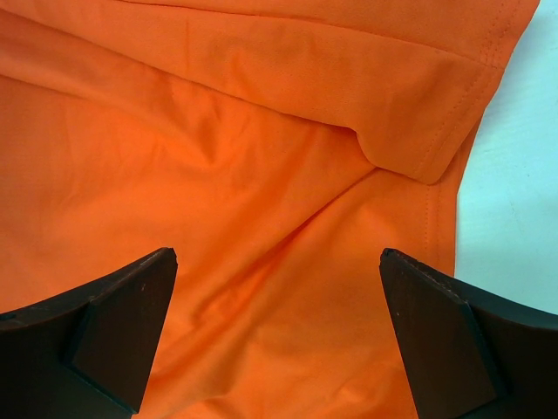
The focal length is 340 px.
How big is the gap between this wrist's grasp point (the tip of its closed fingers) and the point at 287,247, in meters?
0.075

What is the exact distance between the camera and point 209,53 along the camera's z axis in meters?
0.194

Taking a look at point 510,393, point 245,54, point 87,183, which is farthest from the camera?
point 87,183

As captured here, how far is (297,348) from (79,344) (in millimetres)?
174

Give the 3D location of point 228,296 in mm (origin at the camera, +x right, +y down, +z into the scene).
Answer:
(-32, 60, 235)

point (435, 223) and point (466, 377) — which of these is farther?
point (435, 223)

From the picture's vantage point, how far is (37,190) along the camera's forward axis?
0.253 meters

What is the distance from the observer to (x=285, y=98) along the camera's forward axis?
196 millimetres

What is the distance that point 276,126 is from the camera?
0.214 metres

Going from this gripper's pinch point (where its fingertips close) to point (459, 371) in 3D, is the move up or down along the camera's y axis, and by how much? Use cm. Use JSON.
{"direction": "down", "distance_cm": 1.9}

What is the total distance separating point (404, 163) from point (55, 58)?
24.1 cm

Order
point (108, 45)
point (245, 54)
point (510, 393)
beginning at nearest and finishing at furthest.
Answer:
point (510, 393) → point (245, 54) → point (108, 45)

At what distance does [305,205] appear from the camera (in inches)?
8.45

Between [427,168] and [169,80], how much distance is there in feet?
0.559

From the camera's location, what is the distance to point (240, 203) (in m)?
0.225

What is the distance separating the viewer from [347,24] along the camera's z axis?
6.95 inches

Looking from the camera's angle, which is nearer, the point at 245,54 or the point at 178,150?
the point at 245,54

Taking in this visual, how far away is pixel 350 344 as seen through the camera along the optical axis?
0.739ft

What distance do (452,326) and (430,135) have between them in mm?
128

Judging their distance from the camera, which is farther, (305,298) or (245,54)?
(305,298)

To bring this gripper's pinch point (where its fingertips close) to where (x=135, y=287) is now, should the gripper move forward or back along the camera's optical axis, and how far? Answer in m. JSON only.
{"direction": "back", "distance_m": 0.039}

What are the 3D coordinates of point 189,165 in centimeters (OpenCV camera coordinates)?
(-5.8, -2.9, 23.0)

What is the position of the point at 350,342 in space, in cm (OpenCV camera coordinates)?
(4.9, 8.8, 22.5)

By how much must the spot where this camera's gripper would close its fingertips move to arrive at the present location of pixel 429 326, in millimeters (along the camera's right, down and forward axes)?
(45, 14, -50)

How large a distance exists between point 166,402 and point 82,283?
0.108 metres

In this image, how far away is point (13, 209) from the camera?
258mm

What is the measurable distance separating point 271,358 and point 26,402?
18.7 cm
